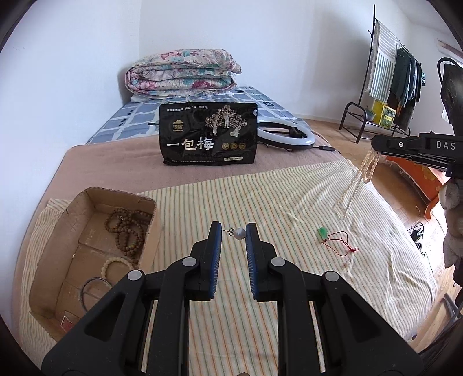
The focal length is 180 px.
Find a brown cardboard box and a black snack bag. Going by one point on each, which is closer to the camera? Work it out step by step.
Brown cardboard box: pixel (87, 248), depth: about 21.7 cm
Black snack bag: pixel (206, 133), depth: about 41.5 cm
Depths: 21.7 < 41.5
Closer: brown cardboard box
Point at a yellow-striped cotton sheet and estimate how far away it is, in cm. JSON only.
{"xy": [233, 331], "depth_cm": 17.1}
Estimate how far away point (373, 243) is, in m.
0.275
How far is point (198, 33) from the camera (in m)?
1.107
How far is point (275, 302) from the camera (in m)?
0.204
